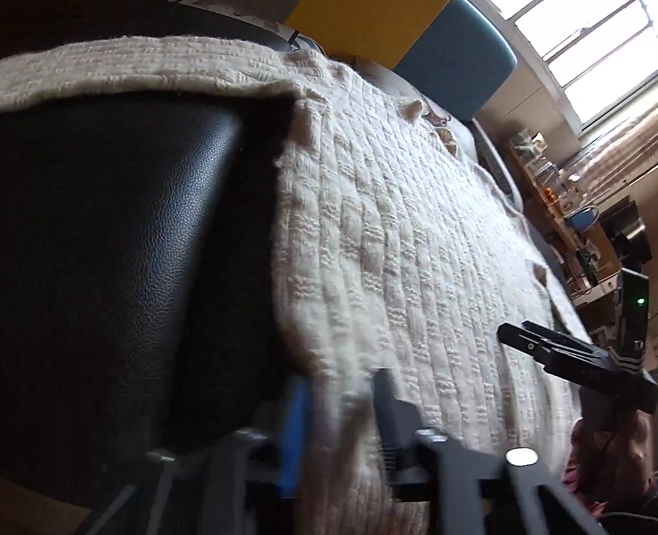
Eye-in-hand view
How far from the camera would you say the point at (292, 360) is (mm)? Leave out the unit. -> 120
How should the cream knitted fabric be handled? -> Grip gently, avoiding snagging the knit.
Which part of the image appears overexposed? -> The window at the upper right appears overexposed.
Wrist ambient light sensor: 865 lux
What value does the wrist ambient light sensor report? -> The wrist ambient light sensor reports 865 lux.
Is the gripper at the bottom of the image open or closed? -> The gripper is open, with a gap between its jaws.
